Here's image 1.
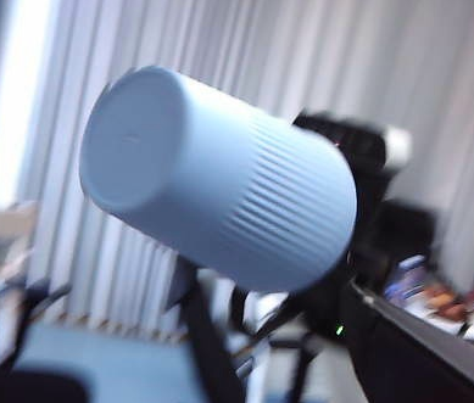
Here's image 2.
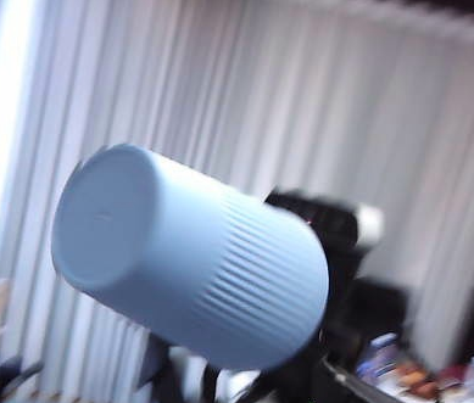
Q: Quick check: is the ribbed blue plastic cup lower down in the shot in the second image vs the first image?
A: Yes
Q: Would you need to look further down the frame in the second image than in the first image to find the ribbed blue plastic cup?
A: Yes
